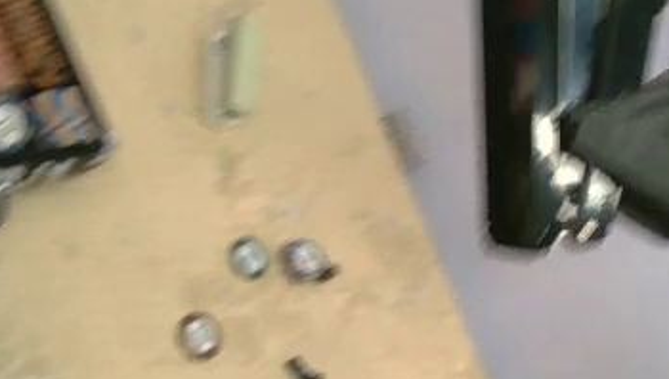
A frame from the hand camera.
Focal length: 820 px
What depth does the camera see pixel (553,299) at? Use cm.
91.0 cm
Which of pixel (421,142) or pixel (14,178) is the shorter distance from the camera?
pixel (14,178)
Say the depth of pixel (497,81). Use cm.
26.4 cm
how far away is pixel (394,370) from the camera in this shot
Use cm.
81.7 cm
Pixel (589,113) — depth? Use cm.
26.2 cm
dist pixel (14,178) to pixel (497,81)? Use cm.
39.5 cm
